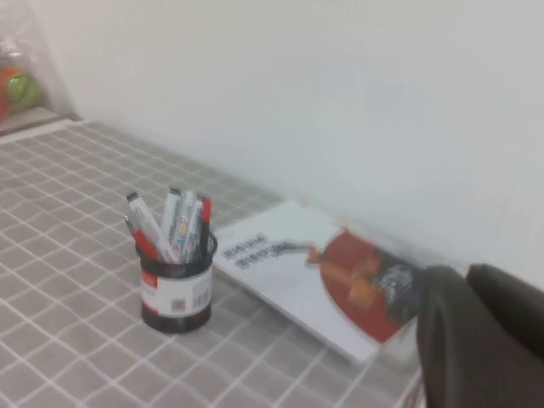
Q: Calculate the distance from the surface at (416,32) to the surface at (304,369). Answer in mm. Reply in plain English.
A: The surface at (416,32) and the surface at (304,369) are 432mm apart.
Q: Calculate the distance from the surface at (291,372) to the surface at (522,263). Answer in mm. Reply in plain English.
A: The surface at (291,372) and the surface at (522,263) are 365mm apart.
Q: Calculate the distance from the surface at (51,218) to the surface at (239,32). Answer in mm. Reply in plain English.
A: The surface at (51,218) and the surface at (239,32) are 413mm apart.
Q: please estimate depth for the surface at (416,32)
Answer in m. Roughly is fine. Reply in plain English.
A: From where the picture was taken, the surface at (416,32) is about 0.65m away.
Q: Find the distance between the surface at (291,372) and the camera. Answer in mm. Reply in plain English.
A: From the viewpoint of this photo, the surface at (291,372) is 545mm away.
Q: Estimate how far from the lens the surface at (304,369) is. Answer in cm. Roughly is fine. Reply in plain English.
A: The camera is separated from the surface at (304,369) by 55cm.
